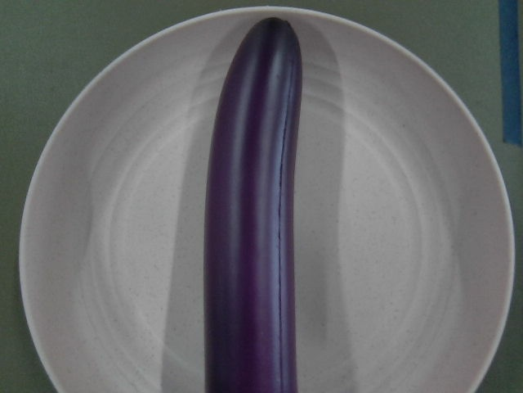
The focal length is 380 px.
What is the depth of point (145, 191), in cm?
20.1
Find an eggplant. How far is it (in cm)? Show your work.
Location: (249, 254)
Edges: (206, 204), (292, 206)
Span in the image = sqrt((292 - 206)^2 + (206 - 204)^2) = 86 px
Physical span ≈ 3.7 cm
Depth = focal length * physical span / span in the image = 380 * 3.7 / 86 = 16.3 cm
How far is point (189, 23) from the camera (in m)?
0.18
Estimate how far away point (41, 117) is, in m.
0.21
